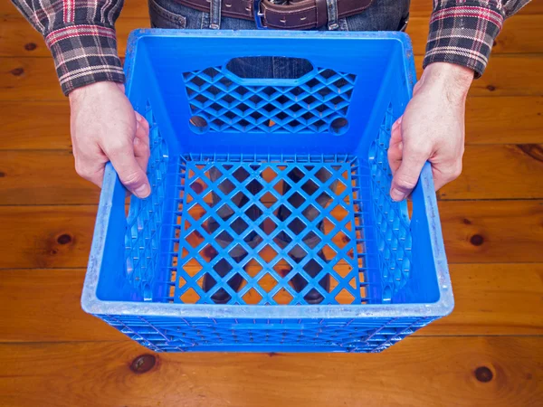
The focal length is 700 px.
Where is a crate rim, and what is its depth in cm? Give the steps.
Location: (266, 310)
Endpoints: (98, 215), (440, 226)
Span in the image = sqrt((440 - 98)^2 + (226 - 215)^2) = 342 px
Actual span ≈ 28.5 cm
Depth = focal length * actual span / span in the image = 700 * 28.5 / 342 = 58.3 cm
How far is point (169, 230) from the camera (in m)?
0.841
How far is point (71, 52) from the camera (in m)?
0.649
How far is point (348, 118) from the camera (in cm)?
84.4
